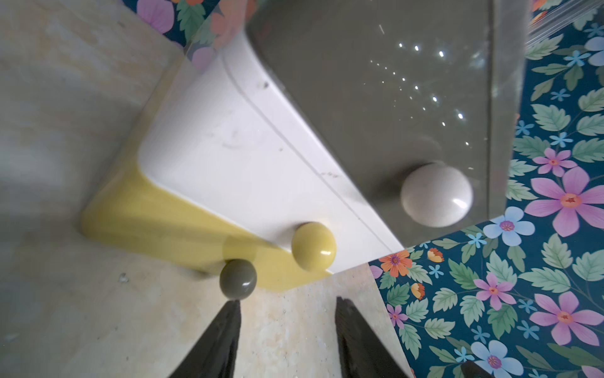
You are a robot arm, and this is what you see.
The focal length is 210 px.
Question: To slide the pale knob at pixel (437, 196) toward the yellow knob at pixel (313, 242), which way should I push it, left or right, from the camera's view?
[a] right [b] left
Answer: [b]

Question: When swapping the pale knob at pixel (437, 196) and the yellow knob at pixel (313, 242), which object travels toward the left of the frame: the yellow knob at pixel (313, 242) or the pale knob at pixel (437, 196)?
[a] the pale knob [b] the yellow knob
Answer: [a]

